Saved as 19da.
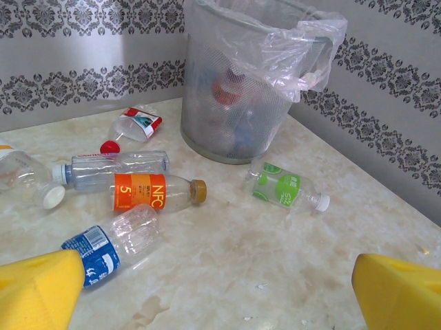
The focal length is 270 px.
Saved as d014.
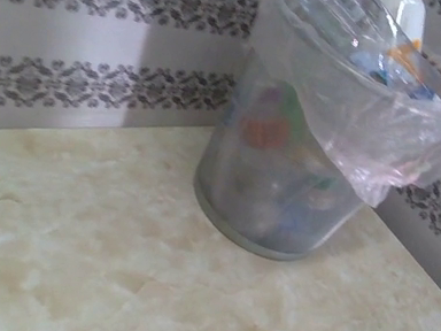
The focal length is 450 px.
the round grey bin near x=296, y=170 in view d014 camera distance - 50.7 centimeters
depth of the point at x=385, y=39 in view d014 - 43.5 centimeters
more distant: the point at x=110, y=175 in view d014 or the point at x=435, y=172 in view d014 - the point at x=110, y=175 in view d014
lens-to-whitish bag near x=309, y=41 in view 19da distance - 38.7 centimeters
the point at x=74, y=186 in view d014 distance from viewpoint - 54.5 centimeters
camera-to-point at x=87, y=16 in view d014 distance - 51.7 centimeters
